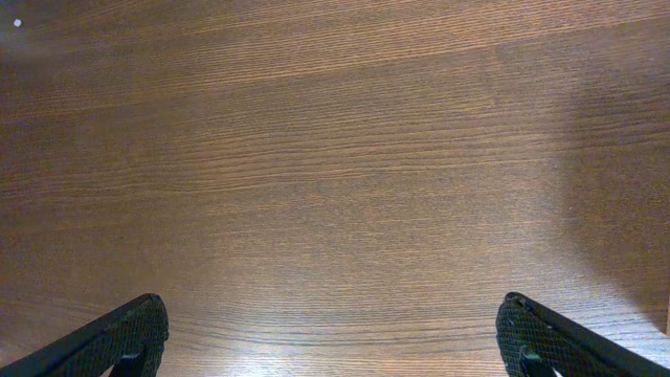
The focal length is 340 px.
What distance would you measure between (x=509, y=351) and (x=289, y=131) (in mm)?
282

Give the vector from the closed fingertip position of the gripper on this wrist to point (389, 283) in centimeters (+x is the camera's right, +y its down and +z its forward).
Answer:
(5.2, 5.5, 22.5)

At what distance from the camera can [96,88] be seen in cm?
38.4

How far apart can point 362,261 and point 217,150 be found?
187mm

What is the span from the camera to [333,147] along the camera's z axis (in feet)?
1.078

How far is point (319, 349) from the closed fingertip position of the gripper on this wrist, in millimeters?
271

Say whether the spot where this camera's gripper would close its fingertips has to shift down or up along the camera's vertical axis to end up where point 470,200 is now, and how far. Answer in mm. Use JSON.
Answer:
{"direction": "up", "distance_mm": 24}

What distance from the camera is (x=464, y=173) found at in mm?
304

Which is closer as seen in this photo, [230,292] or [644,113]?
[644,113]

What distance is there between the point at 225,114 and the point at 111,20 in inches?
7.09

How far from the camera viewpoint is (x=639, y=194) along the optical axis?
0.908 ft

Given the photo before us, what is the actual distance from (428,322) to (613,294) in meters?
0.155

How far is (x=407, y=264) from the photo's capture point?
317 mm

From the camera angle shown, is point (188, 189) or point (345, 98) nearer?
point (345, 98)

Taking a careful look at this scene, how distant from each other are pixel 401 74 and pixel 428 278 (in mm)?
189

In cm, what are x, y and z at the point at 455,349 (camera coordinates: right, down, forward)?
(11.0, 14.6, 30.9)

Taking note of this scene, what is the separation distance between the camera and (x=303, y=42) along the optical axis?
333 mm

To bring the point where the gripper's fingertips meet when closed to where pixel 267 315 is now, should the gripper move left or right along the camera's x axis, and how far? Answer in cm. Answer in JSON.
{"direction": "left", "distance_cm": 6.8}

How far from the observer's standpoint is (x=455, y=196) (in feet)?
1.005

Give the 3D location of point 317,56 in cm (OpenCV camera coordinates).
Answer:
(-1.7, -13.0, 33.0)

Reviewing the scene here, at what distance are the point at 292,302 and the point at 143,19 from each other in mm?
344

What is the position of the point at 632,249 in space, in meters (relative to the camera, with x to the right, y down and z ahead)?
(0.247, 0.050, 0.279)

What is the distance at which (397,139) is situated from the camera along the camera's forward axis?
31.6cm

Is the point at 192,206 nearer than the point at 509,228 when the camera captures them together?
No

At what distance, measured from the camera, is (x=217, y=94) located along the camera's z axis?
353mm
